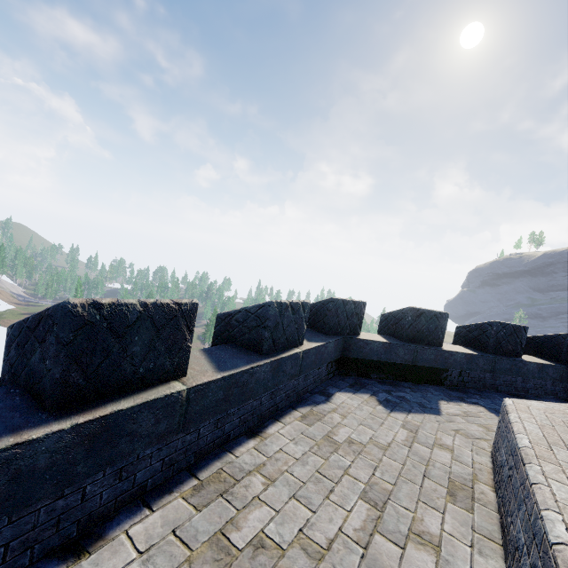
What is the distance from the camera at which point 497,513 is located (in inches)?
138

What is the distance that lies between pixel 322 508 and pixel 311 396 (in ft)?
9.18

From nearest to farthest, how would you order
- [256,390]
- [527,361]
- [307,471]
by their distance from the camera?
[307,471] < [256,390] < [527,361]

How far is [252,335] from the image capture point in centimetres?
479

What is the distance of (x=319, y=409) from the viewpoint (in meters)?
5.40

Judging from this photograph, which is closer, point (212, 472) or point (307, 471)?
point (212, 472)

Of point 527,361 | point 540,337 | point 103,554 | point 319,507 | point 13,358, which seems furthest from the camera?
point 540,337

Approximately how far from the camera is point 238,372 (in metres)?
3.82

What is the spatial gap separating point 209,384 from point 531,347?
12214 millimetres

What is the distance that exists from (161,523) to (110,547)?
1.38 ft

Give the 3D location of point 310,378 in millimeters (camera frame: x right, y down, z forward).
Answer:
(552, 1993, 5988)

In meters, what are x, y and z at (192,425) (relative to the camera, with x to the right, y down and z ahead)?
(-1.06, 1.63, 3.26)

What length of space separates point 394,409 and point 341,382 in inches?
55.2

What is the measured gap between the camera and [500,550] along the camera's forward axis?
2998mm

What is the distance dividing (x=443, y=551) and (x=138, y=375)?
3.54 m

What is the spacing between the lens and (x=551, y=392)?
905cm

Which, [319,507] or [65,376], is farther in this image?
[319,507]

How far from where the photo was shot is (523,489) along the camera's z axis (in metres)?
2.81

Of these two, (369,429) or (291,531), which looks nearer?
(291,531)

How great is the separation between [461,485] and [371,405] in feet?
7.18

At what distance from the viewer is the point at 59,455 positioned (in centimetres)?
214

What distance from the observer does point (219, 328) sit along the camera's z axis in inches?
205

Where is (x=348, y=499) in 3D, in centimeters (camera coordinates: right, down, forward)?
(75, 251, 332)
